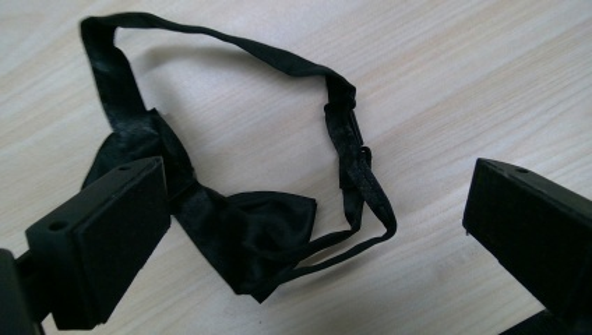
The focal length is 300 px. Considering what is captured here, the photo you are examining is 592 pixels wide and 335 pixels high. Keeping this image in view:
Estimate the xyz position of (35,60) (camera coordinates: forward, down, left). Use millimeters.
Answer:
(147, -52, 127)

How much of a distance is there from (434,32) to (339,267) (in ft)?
0.393

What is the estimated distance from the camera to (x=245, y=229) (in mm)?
125

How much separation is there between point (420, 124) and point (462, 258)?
66 mm

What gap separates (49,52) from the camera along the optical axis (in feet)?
0.481

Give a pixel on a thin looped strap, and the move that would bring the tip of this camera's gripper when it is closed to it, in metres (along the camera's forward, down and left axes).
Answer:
(342, 117), offset (0.026, -0.024, -0.011)

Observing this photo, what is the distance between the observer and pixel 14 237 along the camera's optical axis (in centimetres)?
14.5

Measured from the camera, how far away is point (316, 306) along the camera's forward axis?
0.463 ft

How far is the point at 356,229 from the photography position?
126 mm

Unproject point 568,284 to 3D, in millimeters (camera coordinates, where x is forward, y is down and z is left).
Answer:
(63, 24, -57)

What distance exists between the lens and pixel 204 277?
0.143m

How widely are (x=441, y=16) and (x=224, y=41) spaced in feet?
0.338

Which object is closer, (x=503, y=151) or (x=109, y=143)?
(x=109, y=143)

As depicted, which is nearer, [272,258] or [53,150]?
[272,258]

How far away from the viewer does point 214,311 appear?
0.142 meters

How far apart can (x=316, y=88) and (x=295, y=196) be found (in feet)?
0.170

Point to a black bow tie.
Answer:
[254,232]

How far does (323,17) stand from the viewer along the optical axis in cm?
14.4
